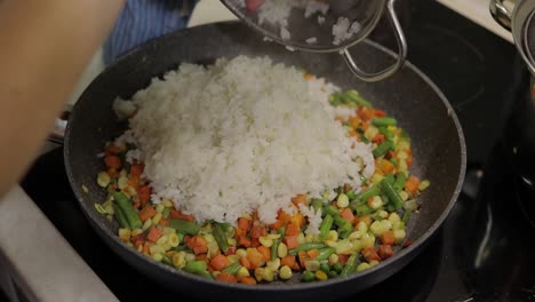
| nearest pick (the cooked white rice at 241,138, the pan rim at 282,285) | the pan rim |
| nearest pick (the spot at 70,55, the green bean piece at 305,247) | the spot at 70,55 |
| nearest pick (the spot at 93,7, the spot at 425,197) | the spot at 93,7 |
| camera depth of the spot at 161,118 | 0.74 m |
